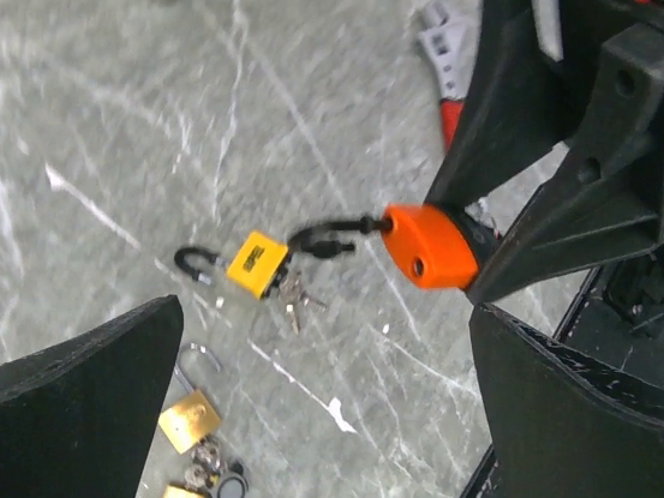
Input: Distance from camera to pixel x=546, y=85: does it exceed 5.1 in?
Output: yes
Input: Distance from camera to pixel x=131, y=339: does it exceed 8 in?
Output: no
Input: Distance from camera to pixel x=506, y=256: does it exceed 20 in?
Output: no
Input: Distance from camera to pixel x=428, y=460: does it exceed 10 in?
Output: yes
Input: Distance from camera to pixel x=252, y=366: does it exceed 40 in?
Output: no
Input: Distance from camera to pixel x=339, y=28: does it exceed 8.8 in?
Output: yes
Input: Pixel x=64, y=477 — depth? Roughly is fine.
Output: 4 in
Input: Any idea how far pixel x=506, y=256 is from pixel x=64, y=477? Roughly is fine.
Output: 7 in
